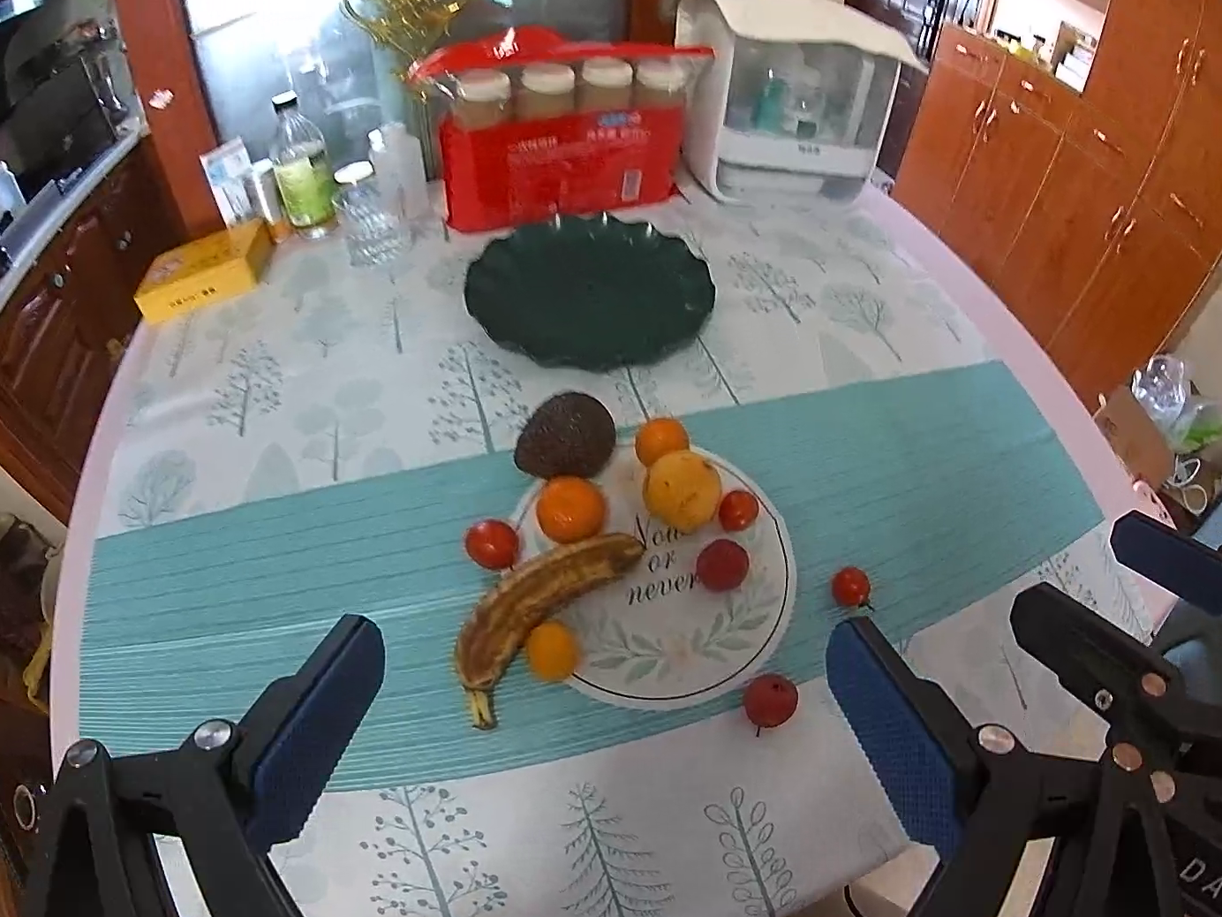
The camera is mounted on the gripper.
- Need to know the nearer one: the avocado at (565, 435) or the small tangerine at (552, 651).
(A) the avocado
(B) the small tangerine
- B
- What distance separates the banana at (537, 609) from the camera?
(A) 1.394m
(B) 0.316m
(C) 0.664m
- B
- Can you estimate how wide the avocado at (565, 435) actually is?
(A) 0.063m
(B) 0.092m
- A
- Which one is more distant from the lens: the round printed mat at (691, 648) or the table at (188, 364)?
(A) the round printed mat
(B) the table
- B
- Distance of the dark green plate at (506, 258) relative to the round printed mat at (691, 648)?
(A) 0.846m
(B) 0.420m
- B
- From where this photo was taken, how far away is the dark green plate at (506, 258)?
(A) 0.267m
(B) 0.532m
- B
